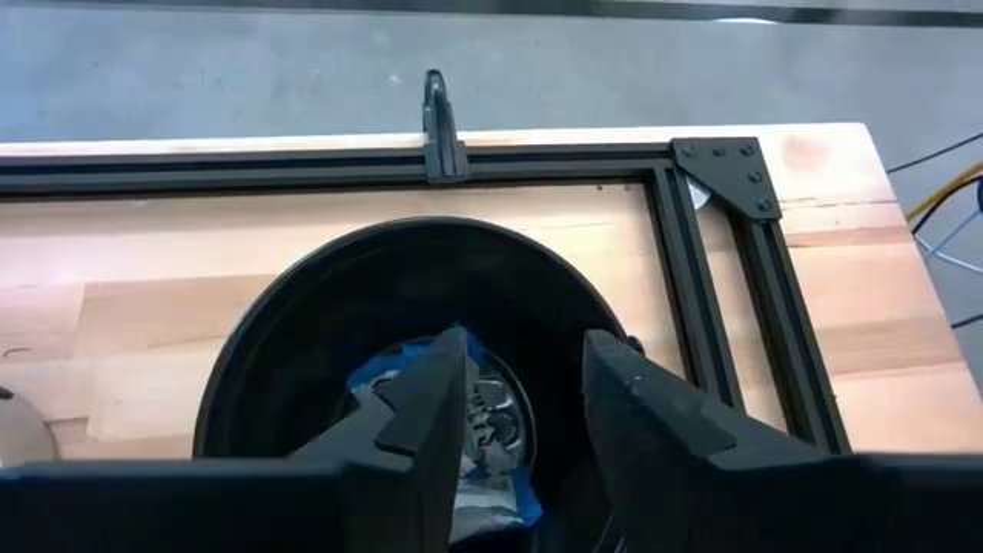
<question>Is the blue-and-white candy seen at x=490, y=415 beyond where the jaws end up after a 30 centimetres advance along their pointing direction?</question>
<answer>No</answer>
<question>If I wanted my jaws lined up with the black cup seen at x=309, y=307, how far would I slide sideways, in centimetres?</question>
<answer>Estimate: 8 centimetres to the left.</answer>
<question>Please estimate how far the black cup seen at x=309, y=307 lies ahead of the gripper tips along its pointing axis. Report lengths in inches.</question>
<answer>3 inches.</answer>
